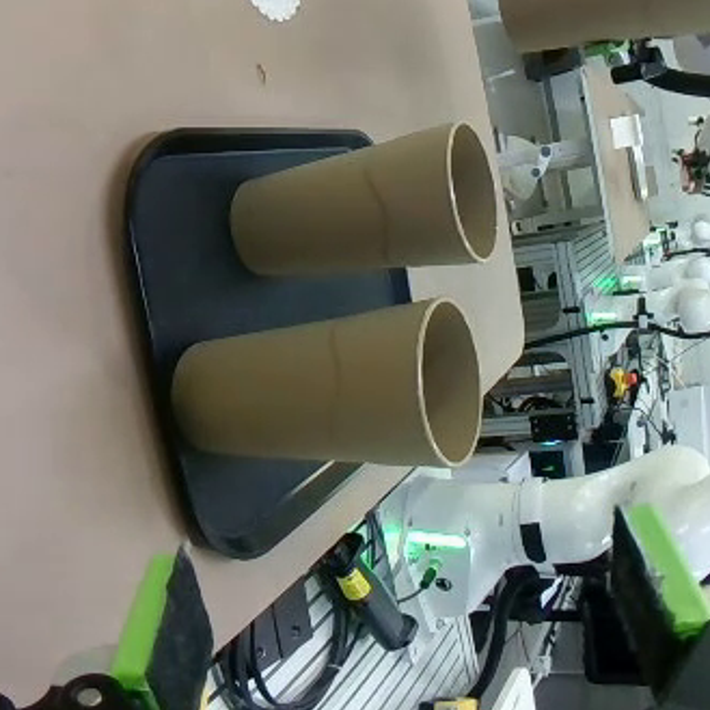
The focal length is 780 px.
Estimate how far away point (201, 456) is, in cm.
43.9
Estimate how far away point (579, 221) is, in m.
3.142
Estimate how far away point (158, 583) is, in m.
0.112
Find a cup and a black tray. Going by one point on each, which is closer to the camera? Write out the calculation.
Cup: at (378, 385), depth: about 36.2 cm
Black tray: at (193, 283), depth: about 45.6 cm
Depths: 36.2 < 45.6
Answer: cup
